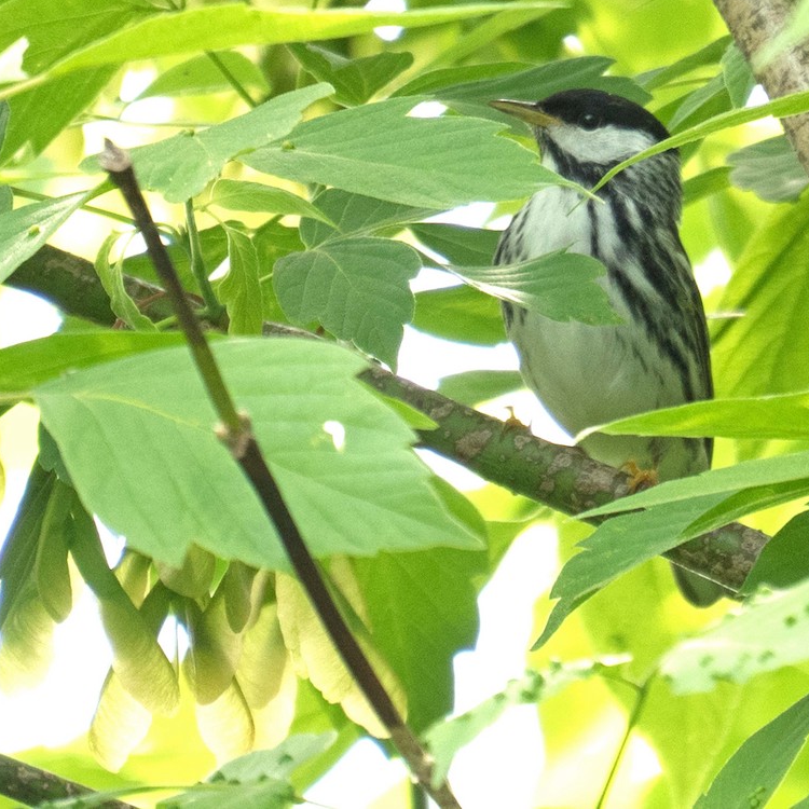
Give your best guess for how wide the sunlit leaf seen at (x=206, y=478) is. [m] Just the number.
0.04
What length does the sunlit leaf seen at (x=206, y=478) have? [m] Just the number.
0.09
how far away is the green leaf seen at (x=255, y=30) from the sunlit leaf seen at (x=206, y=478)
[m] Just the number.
0.09
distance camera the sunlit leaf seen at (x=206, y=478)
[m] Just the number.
0.47
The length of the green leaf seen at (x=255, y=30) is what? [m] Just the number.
0.10
